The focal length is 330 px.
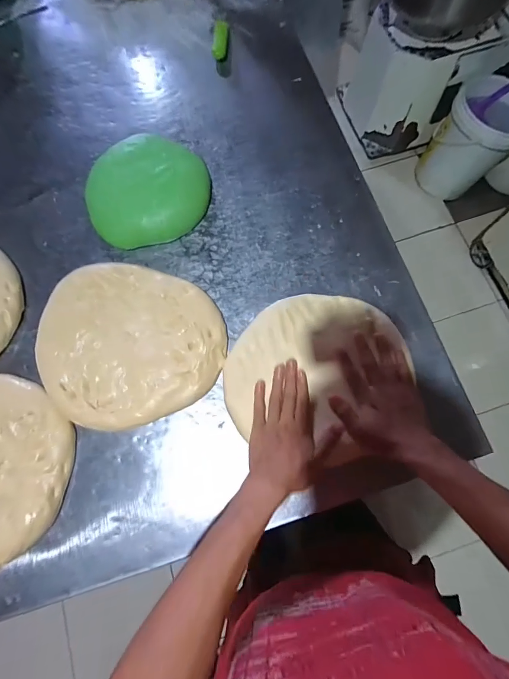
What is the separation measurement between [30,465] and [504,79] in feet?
6.443

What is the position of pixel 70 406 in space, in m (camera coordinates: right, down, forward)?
(-0.279, 0.101, 0.506)

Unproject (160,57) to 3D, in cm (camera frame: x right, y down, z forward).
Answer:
(-20.3, -60.7, 72.1)

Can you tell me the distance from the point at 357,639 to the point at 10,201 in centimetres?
82.5

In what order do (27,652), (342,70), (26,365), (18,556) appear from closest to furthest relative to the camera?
(18,556) < (26,365) < (27,652) < (342,70)

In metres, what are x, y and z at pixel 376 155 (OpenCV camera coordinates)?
(0.589, -0.890, 1.619)

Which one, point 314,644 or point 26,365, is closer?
point 314,644

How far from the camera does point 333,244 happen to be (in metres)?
0.592

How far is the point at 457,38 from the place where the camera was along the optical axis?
1.234 meters

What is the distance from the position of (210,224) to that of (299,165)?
0.210m

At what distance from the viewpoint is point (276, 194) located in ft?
2.046

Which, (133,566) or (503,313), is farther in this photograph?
(503,313)

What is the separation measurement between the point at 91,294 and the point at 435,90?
5.124 ft

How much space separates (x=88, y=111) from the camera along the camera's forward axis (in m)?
0.677

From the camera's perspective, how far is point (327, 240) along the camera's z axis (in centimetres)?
59.5

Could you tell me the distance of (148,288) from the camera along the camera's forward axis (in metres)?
0.555

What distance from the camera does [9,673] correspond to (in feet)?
4.001

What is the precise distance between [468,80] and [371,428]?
1.580m

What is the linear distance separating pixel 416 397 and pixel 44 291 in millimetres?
631

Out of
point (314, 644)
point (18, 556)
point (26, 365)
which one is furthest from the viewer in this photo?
point (26, 365)

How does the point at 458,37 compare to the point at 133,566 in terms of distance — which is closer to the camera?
the point at 133,566

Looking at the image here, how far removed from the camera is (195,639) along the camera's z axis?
295mm

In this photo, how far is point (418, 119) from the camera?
57.24 inches
